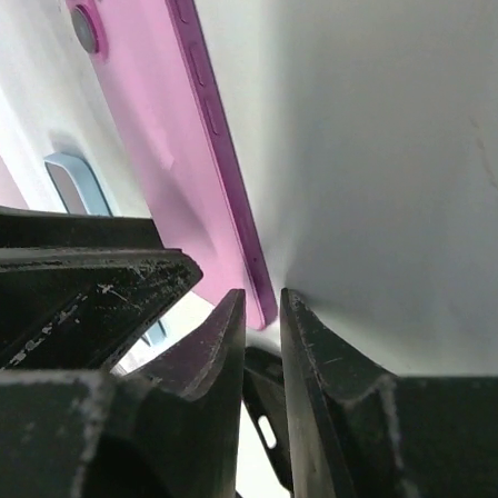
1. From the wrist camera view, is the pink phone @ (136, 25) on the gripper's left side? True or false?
True.
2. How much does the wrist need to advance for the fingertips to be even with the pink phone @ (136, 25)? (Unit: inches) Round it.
Approx. 2 in.
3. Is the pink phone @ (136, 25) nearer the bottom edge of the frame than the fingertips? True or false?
False.
